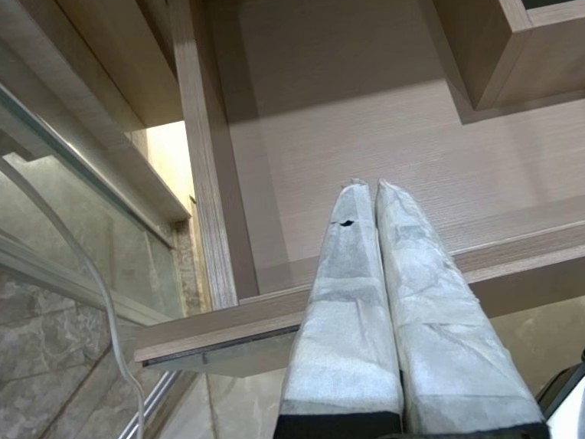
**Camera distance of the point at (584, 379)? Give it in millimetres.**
400 mm.

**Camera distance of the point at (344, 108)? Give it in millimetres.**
487 mm.

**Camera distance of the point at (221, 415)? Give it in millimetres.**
605 mm.

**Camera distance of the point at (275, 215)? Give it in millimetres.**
456 mm.

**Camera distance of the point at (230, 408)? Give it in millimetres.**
608 mm.

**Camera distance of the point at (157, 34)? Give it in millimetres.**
430 mm.

